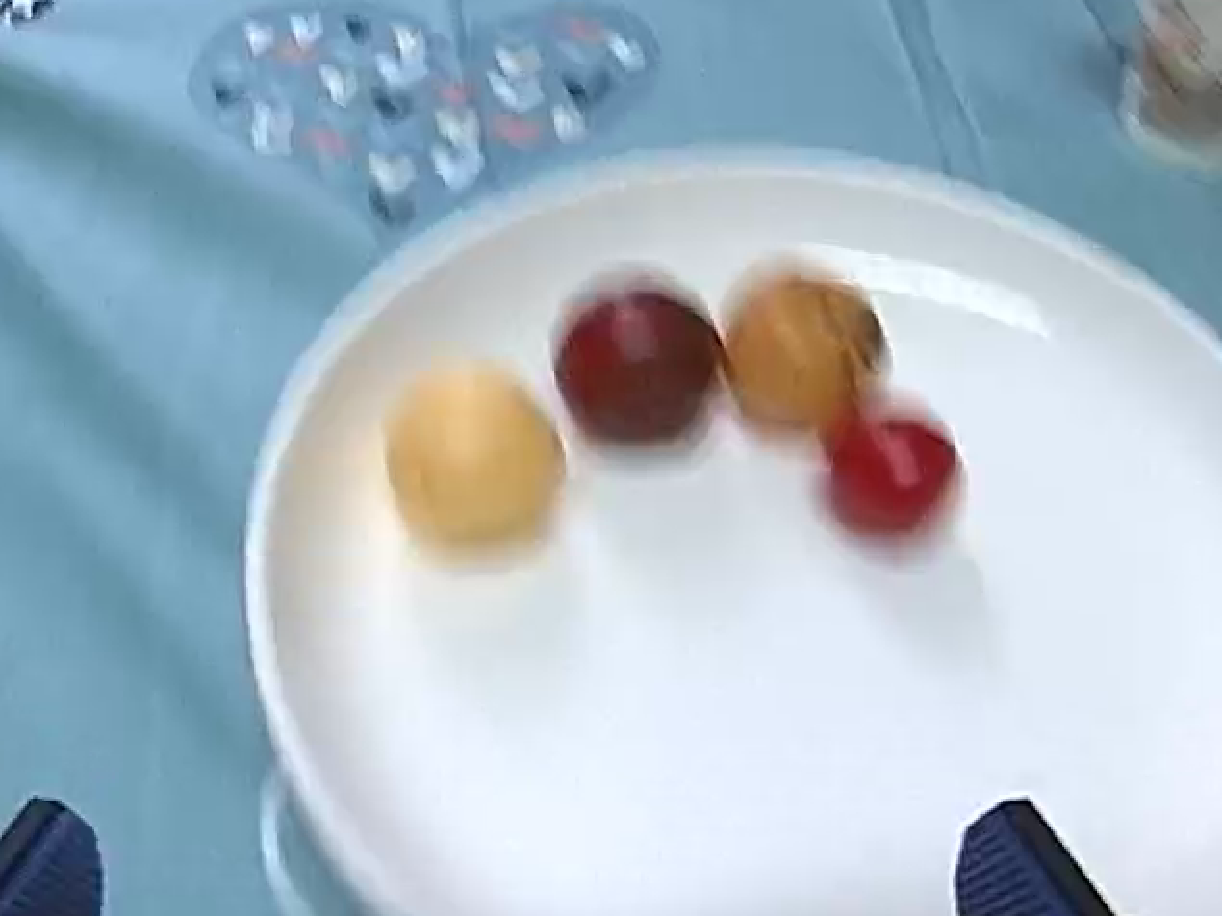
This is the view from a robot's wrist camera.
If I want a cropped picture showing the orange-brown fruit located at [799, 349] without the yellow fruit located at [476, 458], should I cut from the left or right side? Left.
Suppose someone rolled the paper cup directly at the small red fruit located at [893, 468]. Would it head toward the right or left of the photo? Left.
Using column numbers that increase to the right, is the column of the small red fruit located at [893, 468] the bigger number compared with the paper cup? No.
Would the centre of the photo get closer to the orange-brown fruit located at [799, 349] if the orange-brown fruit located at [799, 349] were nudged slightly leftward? Yes.
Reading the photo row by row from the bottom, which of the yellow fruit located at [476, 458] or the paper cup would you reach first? The yellow fruit.
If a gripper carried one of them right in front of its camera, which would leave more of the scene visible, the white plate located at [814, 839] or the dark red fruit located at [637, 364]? The dark red fruit.
